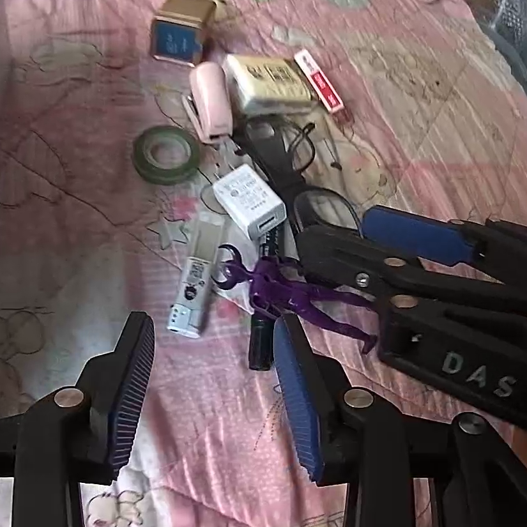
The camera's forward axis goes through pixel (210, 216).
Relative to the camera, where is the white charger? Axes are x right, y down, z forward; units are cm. 2.3, -1.3, 25.0
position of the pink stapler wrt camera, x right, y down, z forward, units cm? -0.1, -8.9, 27.8
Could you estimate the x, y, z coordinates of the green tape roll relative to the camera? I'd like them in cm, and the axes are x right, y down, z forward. -3.3, -4.8, 28.3
